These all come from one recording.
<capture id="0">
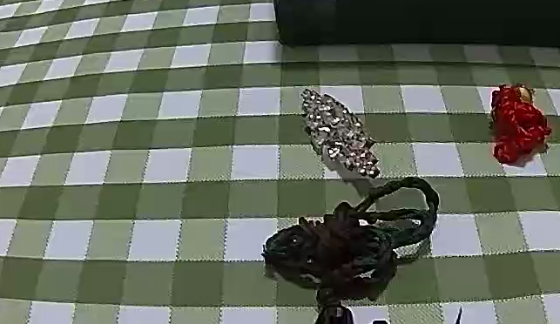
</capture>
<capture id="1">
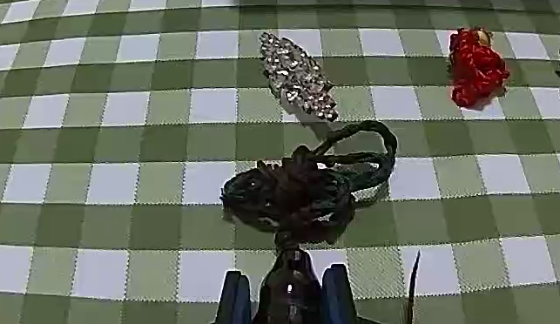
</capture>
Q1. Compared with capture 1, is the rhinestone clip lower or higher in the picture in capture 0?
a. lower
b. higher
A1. a. lower

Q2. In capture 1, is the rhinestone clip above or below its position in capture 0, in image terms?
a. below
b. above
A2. b. above

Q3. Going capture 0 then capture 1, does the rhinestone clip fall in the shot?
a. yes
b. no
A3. b. no

